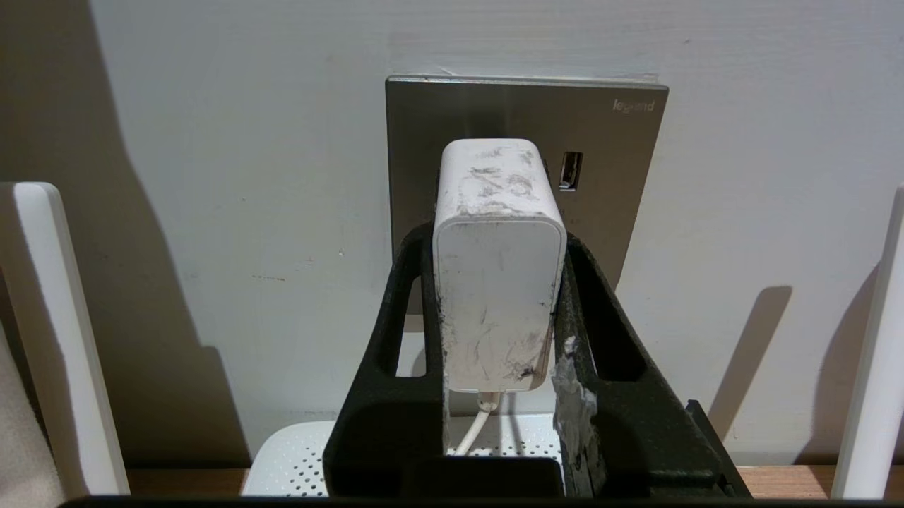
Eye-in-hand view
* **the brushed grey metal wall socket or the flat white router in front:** The brushed grey metal wall socket
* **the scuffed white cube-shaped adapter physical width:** 2.9 cm
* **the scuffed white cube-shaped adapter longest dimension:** 7.2 cm
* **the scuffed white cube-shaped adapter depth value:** 10.8 cm
